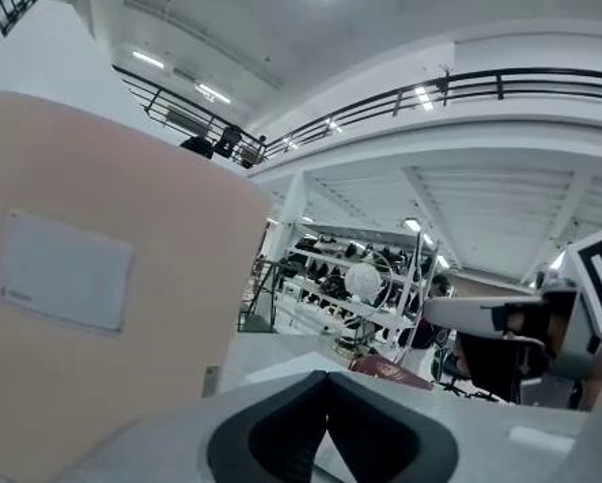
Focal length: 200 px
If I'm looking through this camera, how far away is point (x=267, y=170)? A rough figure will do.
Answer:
14 feet.
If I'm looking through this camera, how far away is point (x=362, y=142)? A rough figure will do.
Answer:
8 feet.
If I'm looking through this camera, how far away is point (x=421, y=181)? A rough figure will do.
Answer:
9 feet.
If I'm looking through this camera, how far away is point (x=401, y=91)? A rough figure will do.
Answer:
8 feet.
